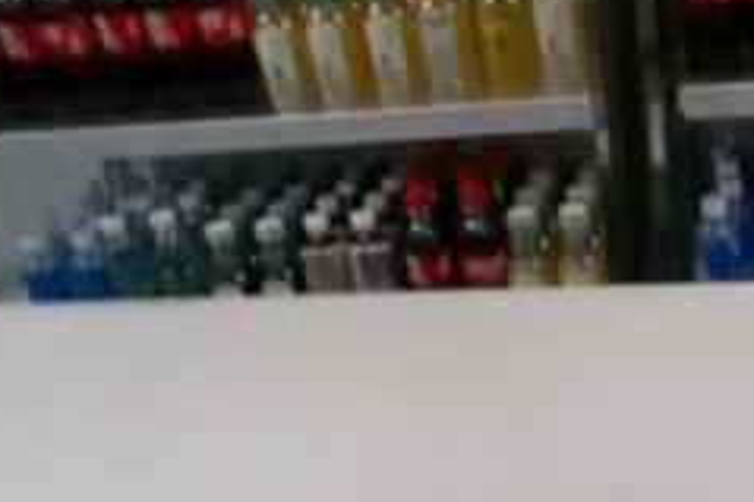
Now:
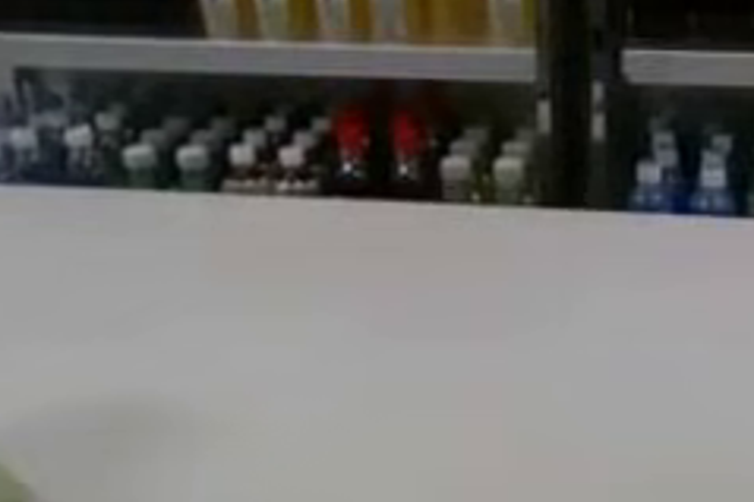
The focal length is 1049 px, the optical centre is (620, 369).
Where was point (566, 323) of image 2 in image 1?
[628, 410]
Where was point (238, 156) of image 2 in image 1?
[312, 224]
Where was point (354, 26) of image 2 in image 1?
[414, 90]
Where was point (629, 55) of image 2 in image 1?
[685, 92]
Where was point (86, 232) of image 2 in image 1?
[166, 345]
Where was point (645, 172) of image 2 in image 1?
[709, 206]
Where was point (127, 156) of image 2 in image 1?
[209, 233]
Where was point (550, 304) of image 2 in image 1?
[611, 390]
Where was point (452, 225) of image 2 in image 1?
[513, 309]
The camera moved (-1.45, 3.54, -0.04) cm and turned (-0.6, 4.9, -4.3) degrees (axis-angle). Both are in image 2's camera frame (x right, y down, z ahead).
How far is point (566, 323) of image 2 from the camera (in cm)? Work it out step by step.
In image 1: (628, 410)
Lens distortion: small
With the camera's turn undone = (628, 410) rotated by (0.6, -4.9, 4.3) degrees = (536, 396)
Shift in y = 396 - 323 = 73 px
Pixels from centre = 396 - 369 = 27 px
Depth = (focal length * move down - pixels from centre * move ahead) / shift = (1049 * 3.54 - 27 * (-0.04)) / 73 = (3713.46 - (-1.08)) / 73 = 3714.54 / 73 = 50.9 cm
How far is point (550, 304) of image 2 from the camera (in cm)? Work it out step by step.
In image 1: (611, 390)
Lens distortion: small
With the camera's turn undone = (611, 390) rotated by (0.6, -4.9, 4.3) degrees = (520, 375)
Shift in y = 375 - 304 = 71 px
Pixels from centre = 375 - 369 = 6 px
Depth = (focal length * move down - pixels from centre * move ahead) / shift = (1049 * 3.54 - 6 * (-0.04)) / 71 = (3713.46 - (-0.24)) / 71 = 3713.7 / 71 = 52.3 cm
